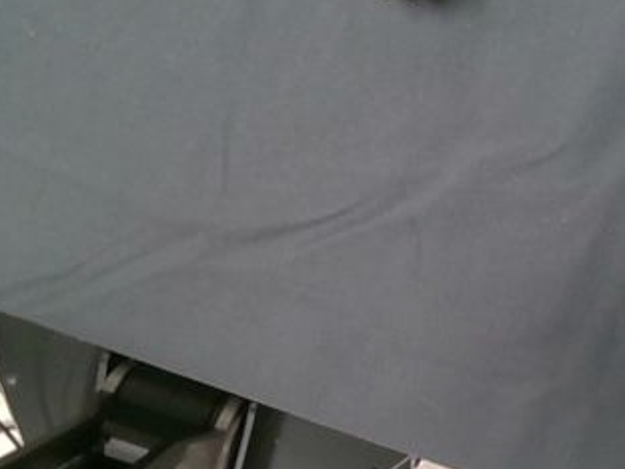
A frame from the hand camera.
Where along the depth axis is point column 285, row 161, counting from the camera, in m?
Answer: 0.292 m
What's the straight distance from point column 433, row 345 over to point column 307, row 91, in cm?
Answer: 10.7 cm
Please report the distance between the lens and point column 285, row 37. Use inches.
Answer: 11.1 in
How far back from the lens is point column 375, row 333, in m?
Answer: 0.300 m
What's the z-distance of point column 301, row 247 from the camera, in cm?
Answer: 29.9 cm
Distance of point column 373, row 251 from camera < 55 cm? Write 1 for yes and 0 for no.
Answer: 1
